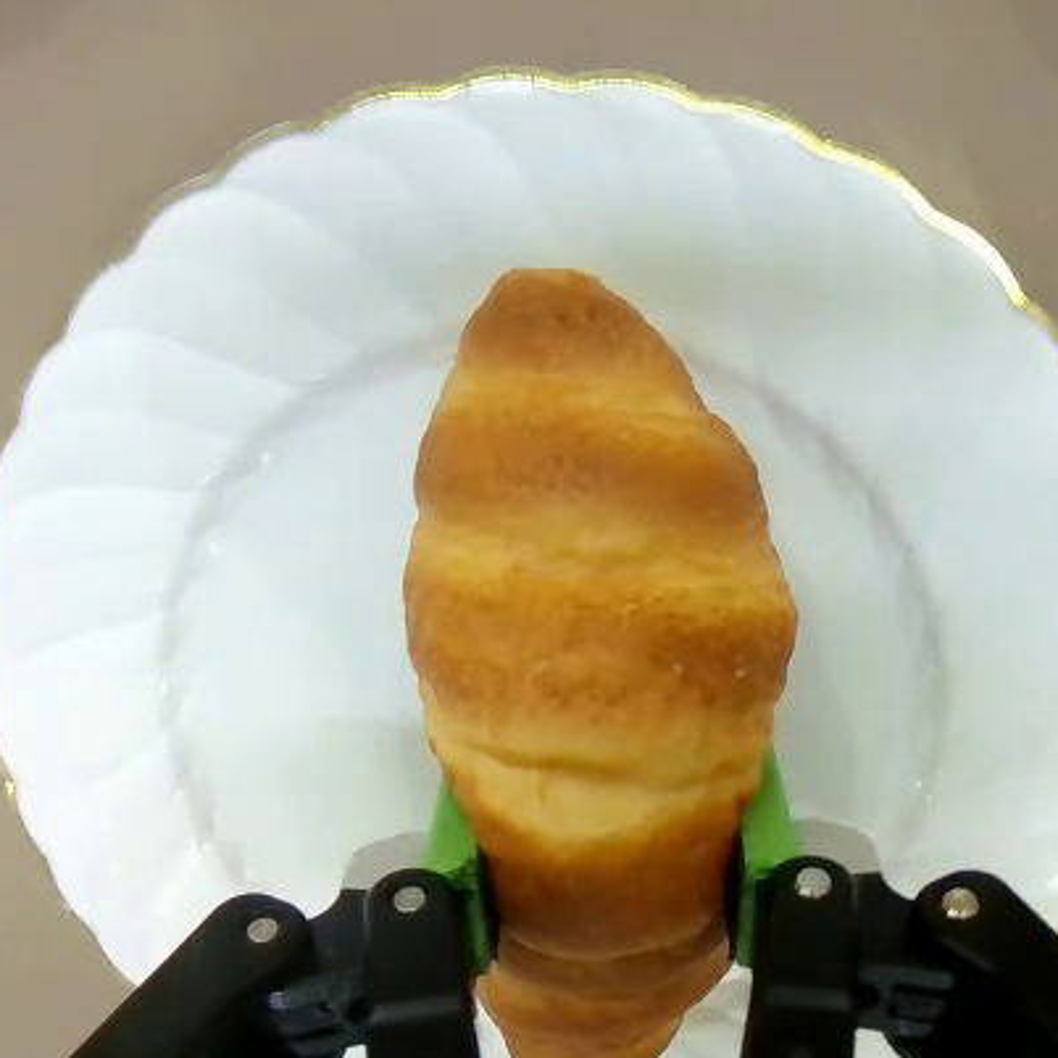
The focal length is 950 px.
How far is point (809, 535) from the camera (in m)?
0.151
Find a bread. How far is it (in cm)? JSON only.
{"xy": [601, 617], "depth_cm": 11.1}
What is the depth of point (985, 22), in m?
0.137
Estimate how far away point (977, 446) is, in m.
0.141
